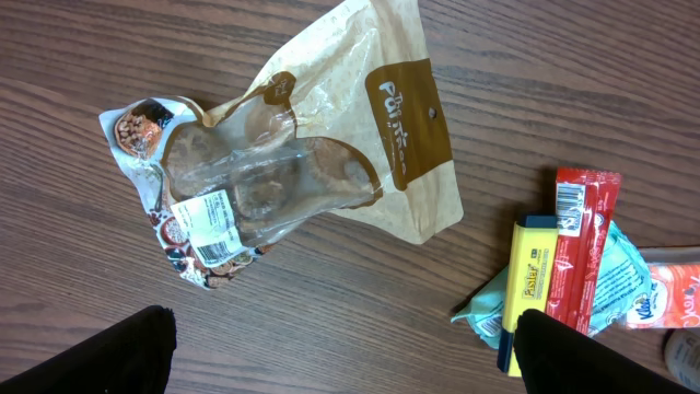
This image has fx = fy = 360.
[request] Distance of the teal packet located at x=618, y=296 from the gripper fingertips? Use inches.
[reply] 8.8 inches.
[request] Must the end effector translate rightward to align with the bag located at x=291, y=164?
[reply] No.
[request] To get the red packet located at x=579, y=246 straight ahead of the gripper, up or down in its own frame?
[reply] Down.
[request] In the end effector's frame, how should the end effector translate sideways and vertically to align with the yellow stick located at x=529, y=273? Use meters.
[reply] 0.115 meters to the right, 0.066 meters down.
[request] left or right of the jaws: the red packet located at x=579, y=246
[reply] Right.
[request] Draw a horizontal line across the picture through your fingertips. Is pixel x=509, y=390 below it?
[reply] Yes.
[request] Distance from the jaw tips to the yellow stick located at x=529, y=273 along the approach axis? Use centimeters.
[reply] 11.2 centimeters.
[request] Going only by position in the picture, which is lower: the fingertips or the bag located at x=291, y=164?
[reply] The fingertips.
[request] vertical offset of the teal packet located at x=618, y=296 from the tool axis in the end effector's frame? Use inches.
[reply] 3.2 inches down.
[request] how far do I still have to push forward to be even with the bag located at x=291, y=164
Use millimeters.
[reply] 132 millimeters.
